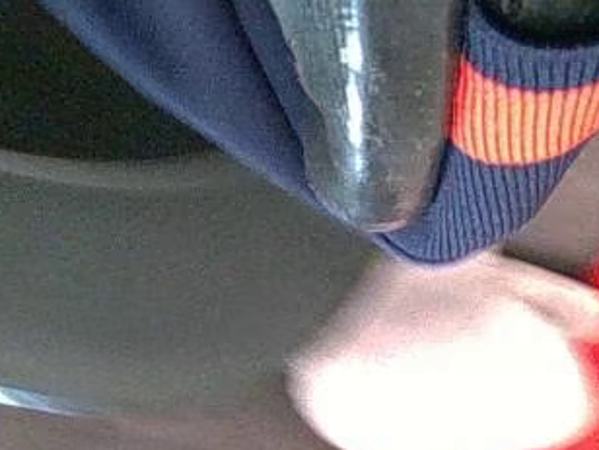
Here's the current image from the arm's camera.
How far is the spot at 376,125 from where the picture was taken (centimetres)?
About 6.7 centimetres.

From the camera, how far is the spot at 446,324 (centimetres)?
About 65.1 centimetres.

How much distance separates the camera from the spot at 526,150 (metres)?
About 0.066 metres.

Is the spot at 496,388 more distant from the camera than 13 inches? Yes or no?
Yes.

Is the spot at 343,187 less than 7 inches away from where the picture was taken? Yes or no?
Yes.

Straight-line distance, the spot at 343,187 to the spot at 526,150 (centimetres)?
About 1.9 centimetres.

